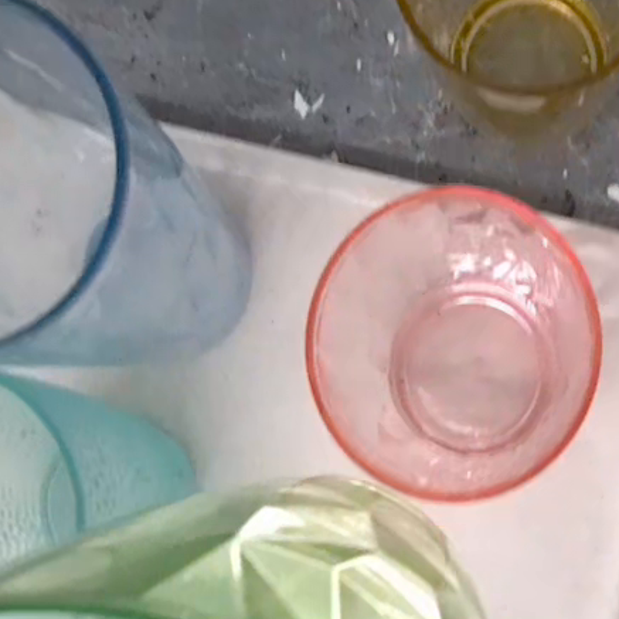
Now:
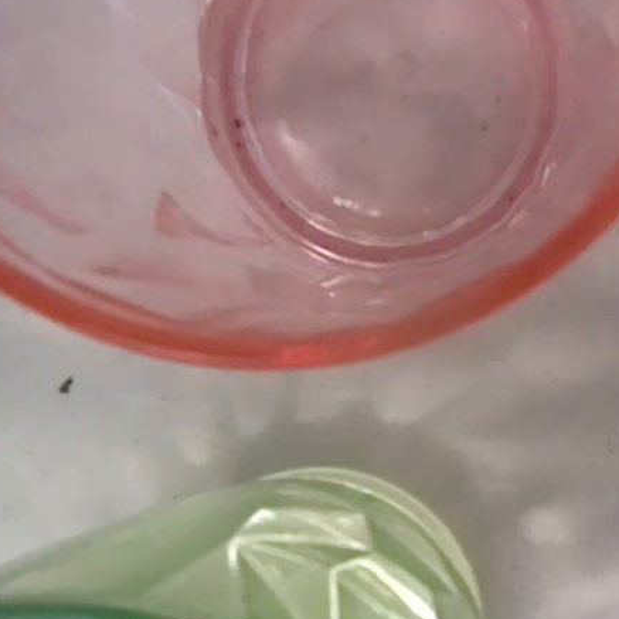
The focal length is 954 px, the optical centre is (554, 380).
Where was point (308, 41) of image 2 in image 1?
[437, 349]
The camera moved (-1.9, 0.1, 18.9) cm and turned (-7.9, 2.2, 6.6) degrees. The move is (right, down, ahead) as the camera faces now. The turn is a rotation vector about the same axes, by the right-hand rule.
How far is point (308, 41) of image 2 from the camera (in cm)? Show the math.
Match in image 1: (437, 349)
Lens distortion: small, but non-square pixels can throw off triangulation
Depth by eye: about 16.7 cm
